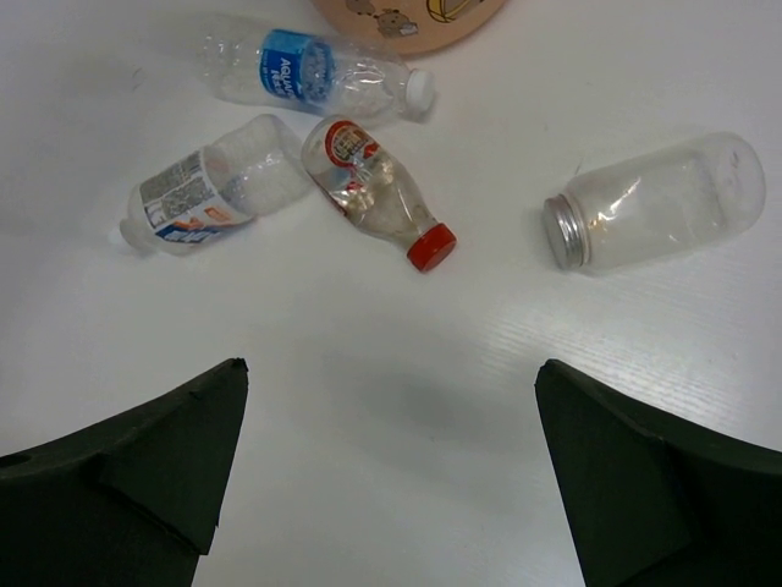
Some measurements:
lens-to-white-label bottle distance:
400 mm
end effector tip to the red-capped bottle distance:
265 mm
blue-label bottle pixel:
[307, 72]
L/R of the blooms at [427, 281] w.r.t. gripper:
Not found
